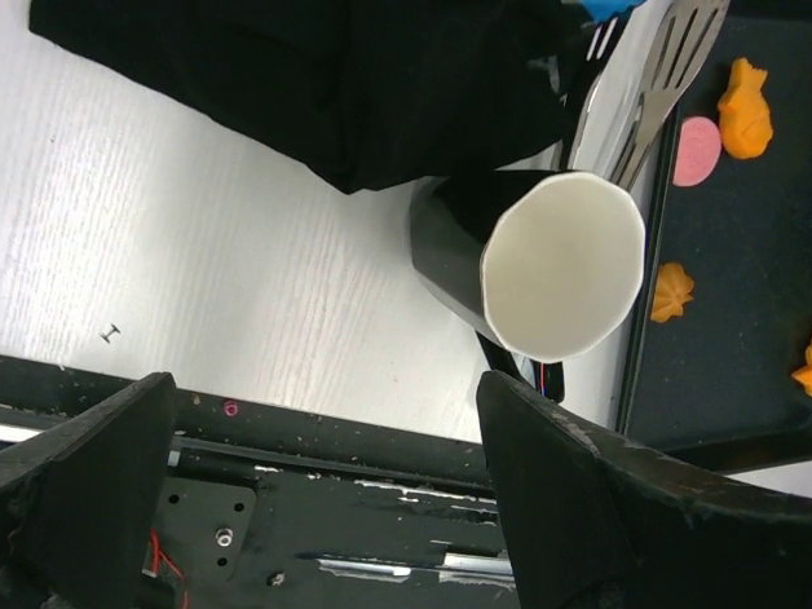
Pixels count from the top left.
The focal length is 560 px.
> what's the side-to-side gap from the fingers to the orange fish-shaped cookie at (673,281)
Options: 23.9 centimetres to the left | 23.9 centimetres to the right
23.9 centimetres to the right
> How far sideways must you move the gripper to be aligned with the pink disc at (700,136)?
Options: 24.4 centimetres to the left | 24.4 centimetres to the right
24.4 centimetres to the right
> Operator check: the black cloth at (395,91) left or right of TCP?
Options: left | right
right
